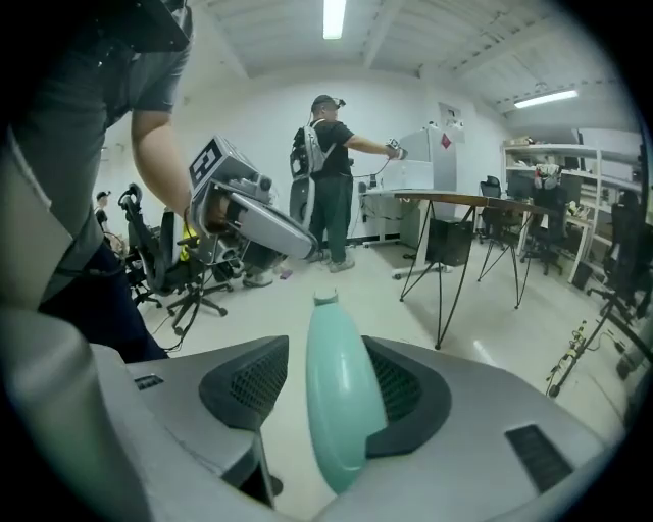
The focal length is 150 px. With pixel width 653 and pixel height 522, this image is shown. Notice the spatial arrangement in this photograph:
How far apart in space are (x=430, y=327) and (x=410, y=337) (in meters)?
0.243

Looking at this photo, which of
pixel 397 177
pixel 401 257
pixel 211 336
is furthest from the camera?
pixel 401 257

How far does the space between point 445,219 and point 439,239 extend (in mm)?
345

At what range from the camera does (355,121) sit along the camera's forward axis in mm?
2530

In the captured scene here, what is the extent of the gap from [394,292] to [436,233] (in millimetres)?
1166

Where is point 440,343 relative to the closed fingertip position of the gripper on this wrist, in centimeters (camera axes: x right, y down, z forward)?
(95.4, 66.2, 86.4)

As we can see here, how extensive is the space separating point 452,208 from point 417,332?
2652 millimetres

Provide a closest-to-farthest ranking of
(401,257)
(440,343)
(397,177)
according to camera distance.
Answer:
(440,343), (397,177), (401,257)

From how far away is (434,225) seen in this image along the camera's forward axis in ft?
6.698

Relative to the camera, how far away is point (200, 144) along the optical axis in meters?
2.494

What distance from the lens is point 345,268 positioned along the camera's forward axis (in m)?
2.508

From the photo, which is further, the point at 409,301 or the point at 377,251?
the point at 377,251

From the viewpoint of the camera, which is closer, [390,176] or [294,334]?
[294,334]

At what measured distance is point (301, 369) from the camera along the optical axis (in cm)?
103.7

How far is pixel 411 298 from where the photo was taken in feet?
5.369

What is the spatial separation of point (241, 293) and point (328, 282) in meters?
1.307

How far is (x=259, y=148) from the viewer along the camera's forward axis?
2.685 meters

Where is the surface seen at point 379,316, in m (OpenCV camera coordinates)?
(0.573, 0.635, 1.471)

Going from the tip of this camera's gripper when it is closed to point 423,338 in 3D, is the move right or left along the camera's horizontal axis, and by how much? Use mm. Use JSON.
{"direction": "right", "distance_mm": 888}

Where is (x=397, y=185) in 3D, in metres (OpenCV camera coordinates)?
(1.030, -0.972, 1.916)

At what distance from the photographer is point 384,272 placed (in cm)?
226.4

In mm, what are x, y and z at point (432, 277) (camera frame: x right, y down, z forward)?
(1552, 327, 1921)

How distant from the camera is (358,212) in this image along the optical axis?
128.78 inches

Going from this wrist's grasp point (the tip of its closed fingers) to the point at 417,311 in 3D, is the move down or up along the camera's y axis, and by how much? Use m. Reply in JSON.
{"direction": "down", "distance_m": 0.547}

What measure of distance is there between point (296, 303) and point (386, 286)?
46.29 inches

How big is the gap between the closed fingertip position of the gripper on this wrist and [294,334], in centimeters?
148.5

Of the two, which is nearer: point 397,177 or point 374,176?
point 397,177
